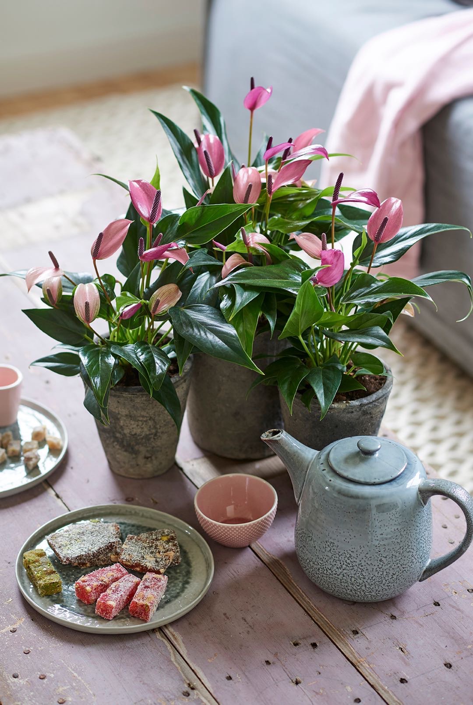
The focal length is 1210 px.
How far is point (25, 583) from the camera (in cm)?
128.0
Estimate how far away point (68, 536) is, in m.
1.321
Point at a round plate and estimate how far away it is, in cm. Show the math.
Position in the image: (135, 524)
Edges: (17, 580), (213, 562)
Size in the image = sqrt((213 - 17)^2 + (580 - 562)^2) = 197 px
Physical size: about 20.9 cm
Distance from the camera = focal length * physical size / size in the image = 1210 * 20.9 / 197 = 128.4 cm
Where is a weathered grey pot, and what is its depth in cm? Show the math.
Position in the image: (232, 406)
Edges: (222, 455), (258, 335)
Size in the image = sqrt((258 - 222)^2 + (455 - 335)^2) = 125 px
Physical size: about 14.9 cm
Distance from the camera = focal length * physical size / size in the image = 1210 * 14.9 / 125 = 144.2 cm
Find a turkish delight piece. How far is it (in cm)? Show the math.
Position in the image: (87, 543)
Edges: (50, 545), (120, 541)
Size in the image = sqrt((120 - 50)^2 + (545 - 541)^2) = 70 px
Physical size: about 7.6 cm
Distance from the camera = focal length * physical size / size in the image = 1210 * 7.6 / 70 = 131.4 cm
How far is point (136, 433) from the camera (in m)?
1.396
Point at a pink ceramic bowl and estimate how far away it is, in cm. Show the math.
Position in the image: (236, 508)
Edges: (195, 511), (277, 506)
Size in the image = sqrt((277 - 195)^2 + (511 - 506)^2) = 82 px
Physical size: about 9.3 cm
Distance from the camera = focal length * physical size / size in the image = 1210 * 9.3 / 82 = 137.2 cm
